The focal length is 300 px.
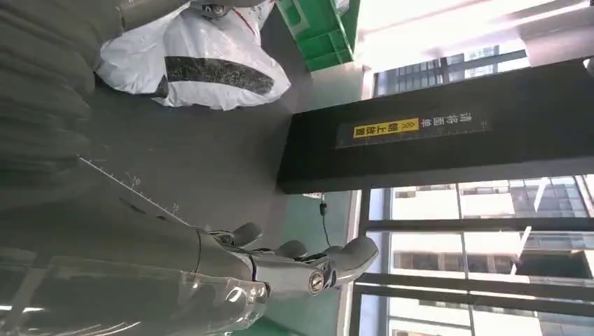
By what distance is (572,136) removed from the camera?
0.321 meters

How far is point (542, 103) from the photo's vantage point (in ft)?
1.157

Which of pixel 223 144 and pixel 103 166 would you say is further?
pixel 223 144

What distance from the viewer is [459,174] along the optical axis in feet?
1.200

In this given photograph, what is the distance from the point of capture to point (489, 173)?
35.4 centimetres

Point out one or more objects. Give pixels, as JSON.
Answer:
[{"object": "parcel", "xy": [203, 63]}]

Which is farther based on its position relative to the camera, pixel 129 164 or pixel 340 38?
pixel 340 38

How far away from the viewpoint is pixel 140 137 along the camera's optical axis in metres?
0.260

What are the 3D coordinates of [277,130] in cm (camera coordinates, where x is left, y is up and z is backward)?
(3.3, 6.4, -48.8)

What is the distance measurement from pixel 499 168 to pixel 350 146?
18.6cm

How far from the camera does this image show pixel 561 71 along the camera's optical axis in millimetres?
363

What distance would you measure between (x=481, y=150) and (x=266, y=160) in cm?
28.3

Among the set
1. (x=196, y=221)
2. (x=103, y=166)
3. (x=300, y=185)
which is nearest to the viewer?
(x=103, y=166)

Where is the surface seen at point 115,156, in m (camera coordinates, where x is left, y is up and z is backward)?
(0.144, 0.011, -0.240)

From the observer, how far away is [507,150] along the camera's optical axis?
1.126ft

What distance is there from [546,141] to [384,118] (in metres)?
0.190

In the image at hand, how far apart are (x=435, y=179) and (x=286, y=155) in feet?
0.748

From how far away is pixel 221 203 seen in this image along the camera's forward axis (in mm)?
358
